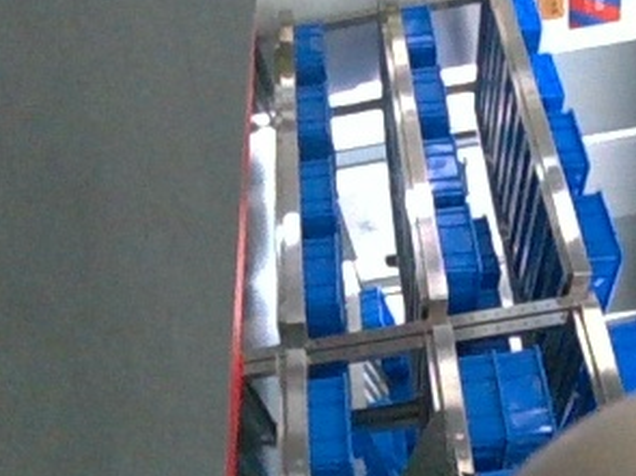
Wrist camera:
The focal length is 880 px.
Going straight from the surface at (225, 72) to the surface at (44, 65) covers 41.8 cm.
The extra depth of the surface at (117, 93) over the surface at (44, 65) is 10.3 cm.
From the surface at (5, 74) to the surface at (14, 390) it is 15.4 cm.
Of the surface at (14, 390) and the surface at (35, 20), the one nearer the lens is the surface at (14, 390).
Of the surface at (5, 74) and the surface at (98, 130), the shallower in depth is the surface at (5, 74).
